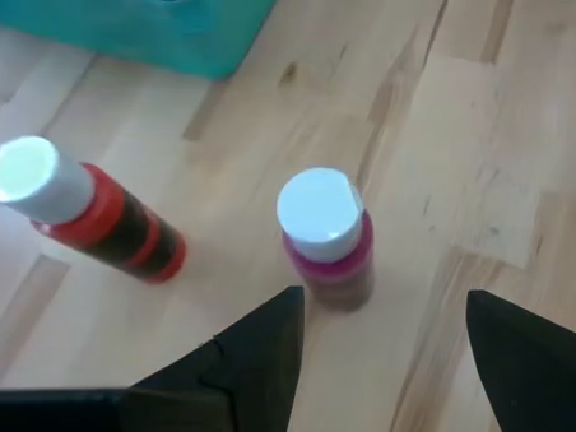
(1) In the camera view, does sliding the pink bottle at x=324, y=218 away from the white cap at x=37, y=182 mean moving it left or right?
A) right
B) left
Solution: A
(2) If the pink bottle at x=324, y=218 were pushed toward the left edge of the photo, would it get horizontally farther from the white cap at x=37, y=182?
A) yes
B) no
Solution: B
